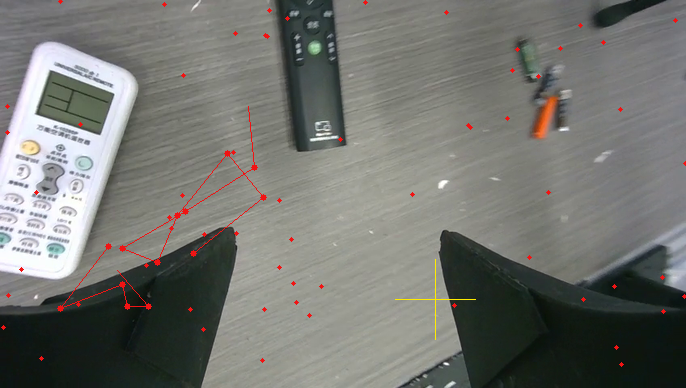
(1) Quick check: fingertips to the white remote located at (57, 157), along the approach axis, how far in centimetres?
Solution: 5.8 cm
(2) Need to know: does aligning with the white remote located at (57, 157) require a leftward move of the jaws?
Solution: yes
